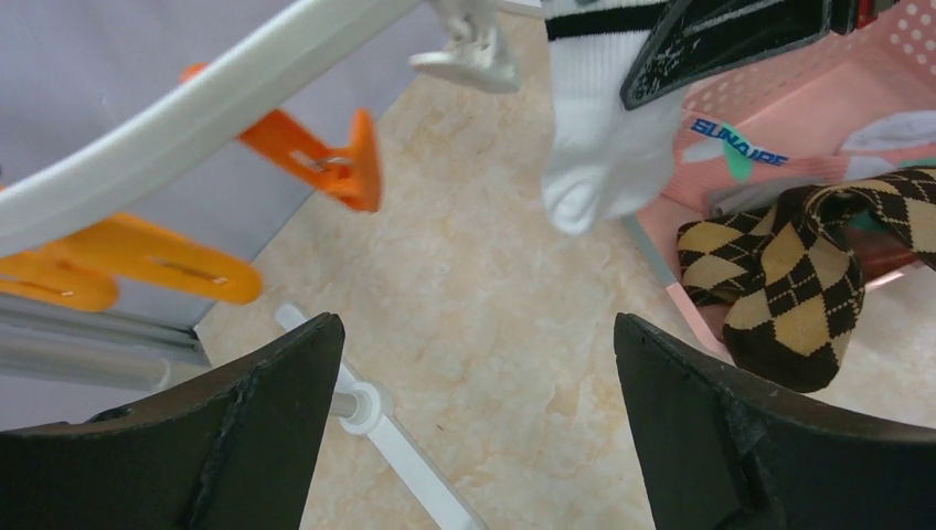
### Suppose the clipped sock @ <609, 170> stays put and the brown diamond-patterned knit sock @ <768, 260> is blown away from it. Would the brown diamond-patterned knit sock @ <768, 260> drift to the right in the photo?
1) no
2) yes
2)

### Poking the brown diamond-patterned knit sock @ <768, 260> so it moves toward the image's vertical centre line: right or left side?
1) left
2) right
2)

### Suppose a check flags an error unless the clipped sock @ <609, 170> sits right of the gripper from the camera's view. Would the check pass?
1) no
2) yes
2)

